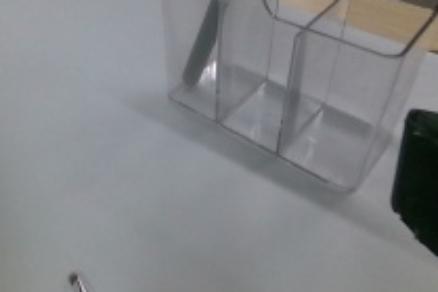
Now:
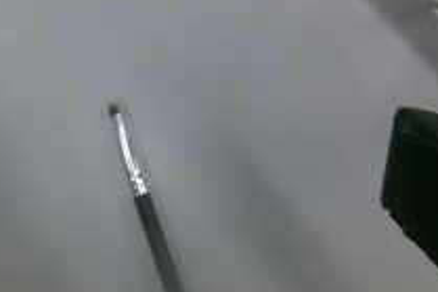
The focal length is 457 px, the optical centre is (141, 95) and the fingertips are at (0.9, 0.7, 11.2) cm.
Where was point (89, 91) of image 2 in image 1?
[53, 266]
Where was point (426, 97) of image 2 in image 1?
[293, 208]
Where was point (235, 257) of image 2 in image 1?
out of view
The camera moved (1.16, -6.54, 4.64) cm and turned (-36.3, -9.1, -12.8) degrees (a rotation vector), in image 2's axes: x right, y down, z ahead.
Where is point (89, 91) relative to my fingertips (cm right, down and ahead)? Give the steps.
In image 1: (53, 266)
Lens distortion: small
Without the rotation = (53, 266) rotated by (36.3, 9.1, 12.8) degrees = (128, -48)
Disparity in y = -48 - 91 = -139 px
Pixels from centre = -48 - 95 = -143 px
Depth = (focal length * move down - pixels from centre * move ahead) / disparity = (457 * (-6.54) - (-143) * 4.64) / (-139) = (-2988.78 - (-663.52)) / (-139) = -2325.26 / (-139) = 16.7 cm
Right of the camera = (x - centre x) * depth / focal length = (89 - 141) * 16.7 / 457 = -1.9 cm
Down from the camera = (y - centre y) * depth / focal length = (91 - 95) * 16.7 / 457 = -0.1 cm
Offset = (right, down, depth) - fingertips = (-1.9, -0.1, 16.7) - (0.9, 0.7, 11.2) = (-2.8, -0.8, 5.5) cm
Between the fingers? no
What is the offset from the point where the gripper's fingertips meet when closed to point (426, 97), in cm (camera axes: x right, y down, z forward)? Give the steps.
In image 1: (293, 208)
Lens distortion: small
Without the rotation = (293, 208) rotated by (36.3, 9.1, 12.8) degrees = (388, -49)
Disparity in y = -49 - 97 = -146 px
Pixels from centre = -49 - 95 = -144 px
Depth = (focal length * move down - pixels from centre * move ahead) / disparity = (457 * (-6.54) - (-144) * 4.64) / (-146) = (-2988.78 - (-668.16)) / (-146) = -2320.62 / (-146) = 15.9 cm
Right of the camera = (x - centre x) * depth / focal length = (426 - 141) * 15.9 / 457 = 9.9 cm
Down from the camera = (y - centre y) * depth / focal length = (97 - 95) * 15.9 / 457 = 0.1 cm
Offset = (right, down, depth) - fingertips = (9.9, 0.1, 15.9) - (0.9, 0.7, 11.2) = (9.0, -0.6, 4.7) cm
Between the fingers? no
